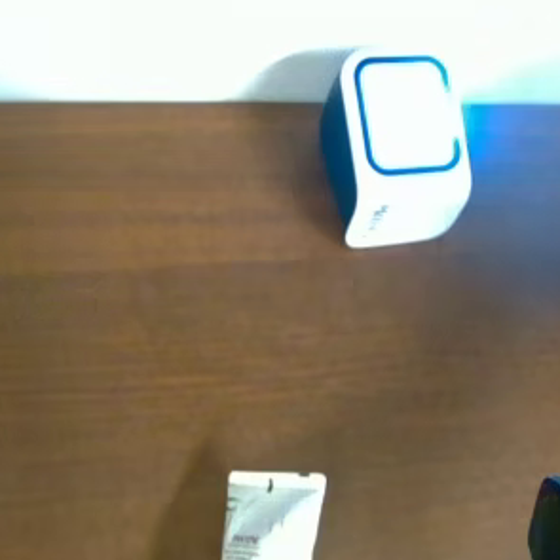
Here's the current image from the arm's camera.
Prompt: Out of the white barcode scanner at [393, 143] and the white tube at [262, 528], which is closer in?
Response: The white tube.

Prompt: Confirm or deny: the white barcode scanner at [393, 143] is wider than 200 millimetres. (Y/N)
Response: N.

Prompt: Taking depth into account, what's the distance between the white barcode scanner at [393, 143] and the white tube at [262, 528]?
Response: ~27.8 centimetres

